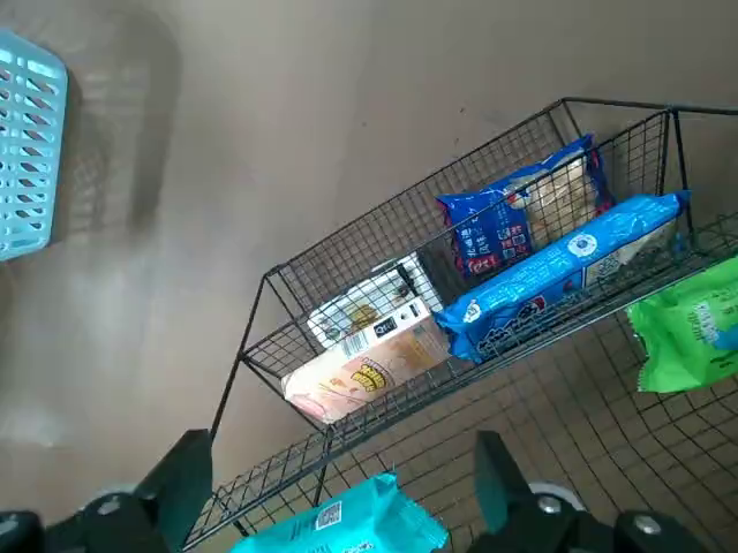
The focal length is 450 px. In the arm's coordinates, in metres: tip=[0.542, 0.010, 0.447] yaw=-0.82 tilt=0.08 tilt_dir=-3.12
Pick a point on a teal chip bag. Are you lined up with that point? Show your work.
Teal chip bag: pixel (373, 517)
Where the gripper would land: (383, 261)
Gap right in the image ~ 0.006 m, ignoring height (the point only appears left of the landing spot because of the viewpoint)
Gap up in the image ~ -0.083 m
Image right, in the arm's axes = (cos(yaw), sin(yaw)) = (cos(-0.82), sin(-0.82)) = (0.682, -0.731)
Image up, in the arm's axes = (-sin(yaw), cos(yaw)) = (0.731, 0.682)
Move = gap right * image right + gap up * image up = 0.006 * (0.682, -0.731) + (-0.083) * (0.731, 0.682) = (-0.057, -0.061) m
Target = tip + move = (0.542, 0.010) + (-0.057, -0.061) = (0.485, -0.051) m
Distance to move = sqrt((-0.057)**2 + (-0.061)**2) = 0.083 m
Lined up (within 0.02 m)? 0.083 >= 0.02, so no
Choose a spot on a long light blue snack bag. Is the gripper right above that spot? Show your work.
Long light blue snack bag: pixel (488, 316)
Where the gripper would land: (383, 261)
Gap right in the image ~ 0.097 m
Gap up in the image ~ -0.021 m
Image right, in the arm's axes = (cos(yaw), sin(yaw)) = (cos(-0.82), sin(-0.82)) = (0.682, -0.731)
Image up, in the arm's axes = (-sin(yaw), cos(yaw)) = (0.731, 0.682)
Move = gap right * image right + gap up * image up = 0.097 * (0.682, -0.731) + (-0.021) * (0.731, 0.682) = (0.051, -0.085) m
Target = tip + move = (0.542, 0.010) + (0.051, -0.085) = (0.593, -0.075) m
Distance to move = sqrt(0.051**2 + (-0.085)**2) = 0.099 m
Lined up (within 0.02 m)? 0.099 >= 0.02, so no
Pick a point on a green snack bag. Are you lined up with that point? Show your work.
Green snack bag: pixel (685, 323)
Where the gripper would land: (383, 261)
Gap right in the image ~ 0.145 m
Gap up in the image ~ 0.025 m, ignoring height (the point only appears below the landing spot because of the viewpoint)
Image right, in the arm's axes = (cos(yaw), sin(yaw)) = (cos(-0.82), sin(-0.82)) = (0.682, -0.731)
Image up, in the arm's axes = (-sin(yaw), cos(yaw)) = (0.731, 0.682)
Move = gap right * image right + gap up * image up = 0.145 * (0.682, -0.731) + 0.025 * (0.731, 0.682) = (0.117, -0.089) m
Target = tip + move = (0.542, 0.010) + (0.117, -0.089) = (0.659, -0.079) m
Distance to move = sqrt(0.117**2 + (-0.089)**2) = 0.147 m
Lined up (within 0.02 m)? 0.147 >= 0.02, so no
